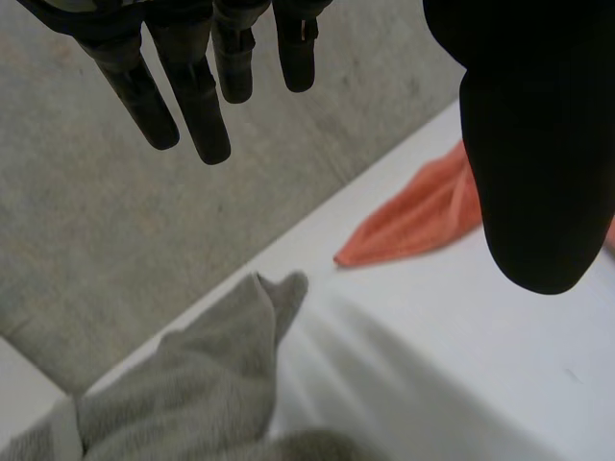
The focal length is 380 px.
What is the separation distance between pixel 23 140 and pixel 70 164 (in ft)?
0.200

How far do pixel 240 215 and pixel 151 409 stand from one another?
1.370 feet

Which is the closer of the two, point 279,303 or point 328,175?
point 279,303

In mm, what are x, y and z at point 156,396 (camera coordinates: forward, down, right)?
(247, 107, -101)

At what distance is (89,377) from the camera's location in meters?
0.590

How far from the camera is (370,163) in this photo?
0.701m

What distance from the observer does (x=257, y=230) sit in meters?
0.645

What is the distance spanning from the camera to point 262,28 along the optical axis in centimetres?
60.8

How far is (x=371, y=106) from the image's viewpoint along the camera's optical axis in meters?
0.685

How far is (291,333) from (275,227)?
0.389 meters

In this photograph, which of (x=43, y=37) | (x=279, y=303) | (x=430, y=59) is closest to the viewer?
(x=279, y=303)

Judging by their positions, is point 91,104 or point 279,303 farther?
point 91,104

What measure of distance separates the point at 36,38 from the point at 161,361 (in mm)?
476

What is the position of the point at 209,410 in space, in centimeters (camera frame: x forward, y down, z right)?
(22.4, 10.6, -5.9)

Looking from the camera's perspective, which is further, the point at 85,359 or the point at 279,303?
the point at 85,359

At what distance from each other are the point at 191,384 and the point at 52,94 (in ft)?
1.563

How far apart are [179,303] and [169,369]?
0.359 metres

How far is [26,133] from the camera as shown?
0.506 metres

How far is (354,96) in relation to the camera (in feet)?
2.199

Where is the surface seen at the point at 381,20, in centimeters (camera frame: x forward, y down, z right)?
(66.5, -37.9, 12.9)

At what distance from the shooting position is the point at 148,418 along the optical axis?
235 millimetres

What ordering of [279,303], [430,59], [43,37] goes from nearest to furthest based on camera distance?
[279,303] < [43,37] < [430,59]

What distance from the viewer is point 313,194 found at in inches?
26.43
